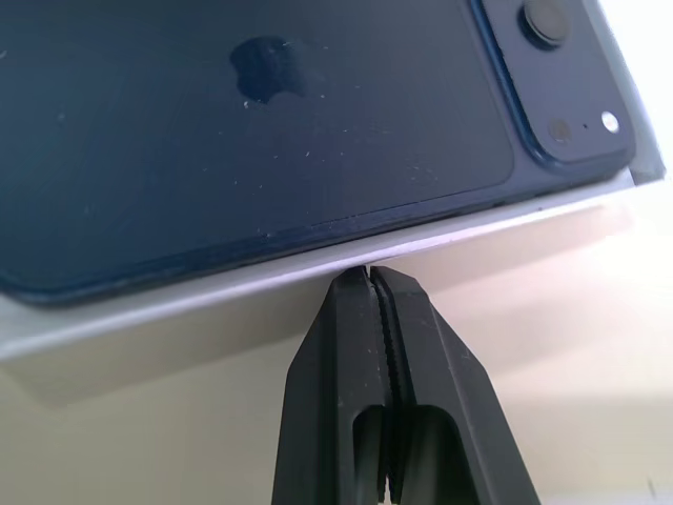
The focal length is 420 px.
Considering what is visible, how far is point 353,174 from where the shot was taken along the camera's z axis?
0.088 meters

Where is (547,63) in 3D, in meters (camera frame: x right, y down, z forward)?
(0.057, -0.050, 0.109)

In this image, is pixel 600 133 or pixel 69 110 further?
pixel 600 133

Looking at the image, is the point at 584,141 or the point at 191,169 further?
the point at 584,141

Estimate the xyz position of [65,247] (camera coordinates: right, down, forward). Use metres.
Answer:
(-0.046, -0.001, 0.071)

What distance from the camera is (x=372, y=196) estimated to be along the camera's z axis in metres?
0.088

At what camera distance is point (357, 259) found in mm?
89

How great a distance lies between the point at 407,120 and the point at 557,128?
43 millimetres

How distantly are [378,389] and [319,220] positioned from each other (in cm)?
3.7

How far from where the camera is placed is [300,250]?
0.277ft

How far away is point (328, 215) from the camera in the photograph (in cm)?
8.5

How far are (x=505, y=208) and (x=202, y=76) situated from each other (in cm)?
7.6

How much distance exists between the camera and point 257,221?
8.1cm

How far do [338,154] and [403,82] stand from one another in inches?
0.98

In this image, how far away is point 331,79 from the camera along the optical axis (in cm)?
9.0

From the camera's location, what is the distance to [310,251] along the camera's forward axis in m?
0.086

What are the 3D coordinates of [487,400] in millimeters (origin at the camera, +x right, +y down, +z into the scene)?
(23, 22, 61)

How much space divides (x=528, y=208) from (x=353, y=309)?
60mm

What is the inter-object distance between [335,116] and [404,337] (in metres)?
0.049

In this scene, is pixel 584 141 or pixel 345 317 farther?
pixel 584 141

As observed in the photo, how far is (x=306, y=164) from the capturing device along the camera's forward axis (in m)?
0.085
